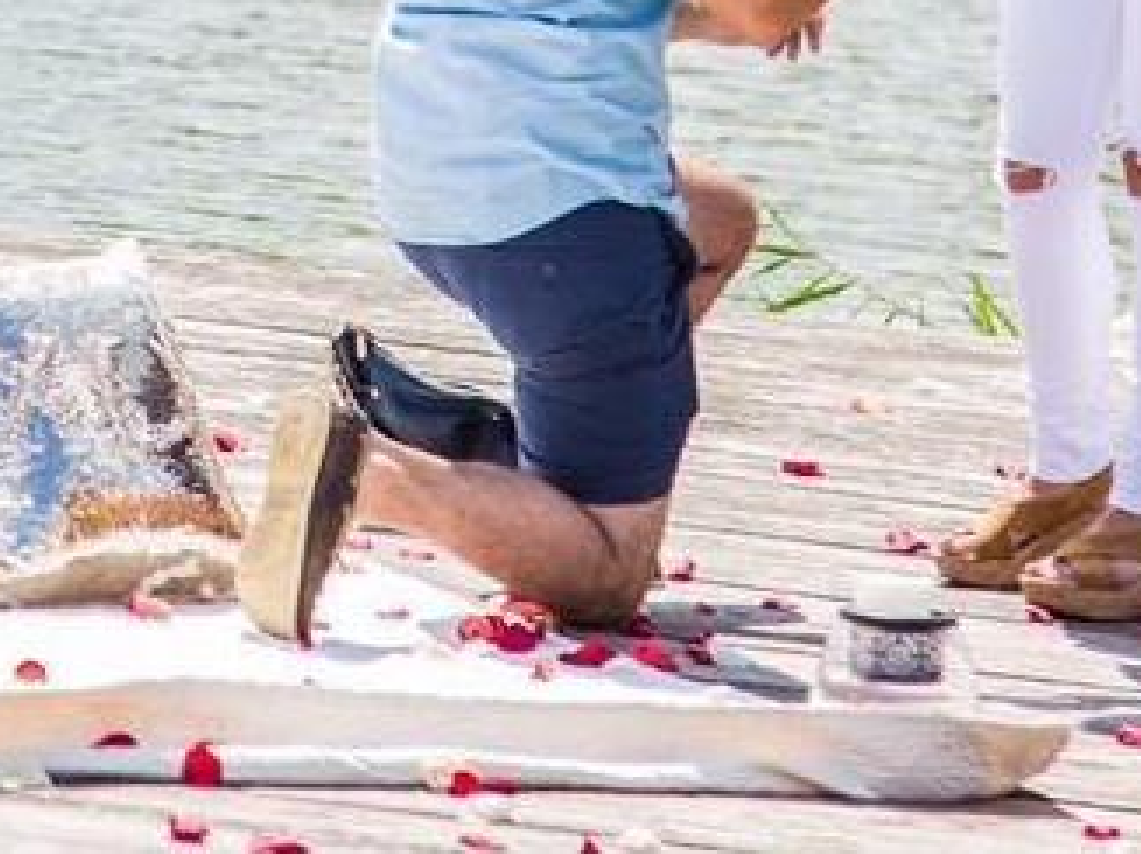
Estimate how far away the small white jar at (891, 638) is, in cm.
735.6
